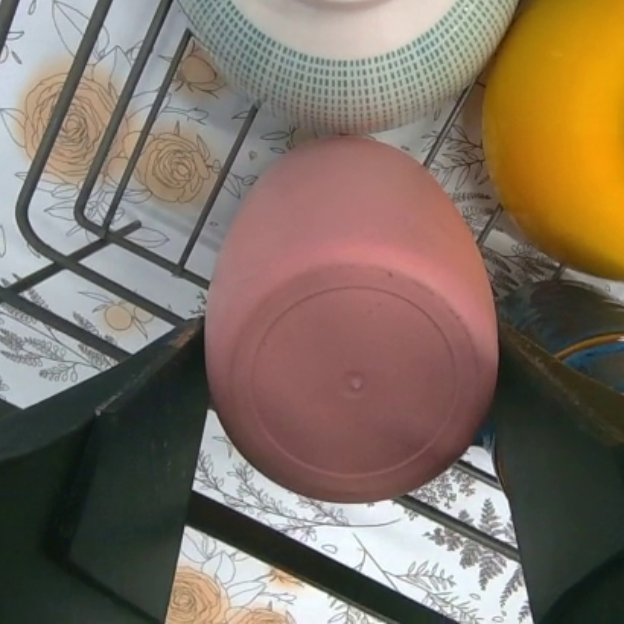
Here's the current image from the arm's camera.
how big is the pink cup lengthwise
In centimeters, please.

8.7

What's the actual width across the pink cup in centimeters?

5.5

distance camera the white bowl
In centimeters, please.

14.3

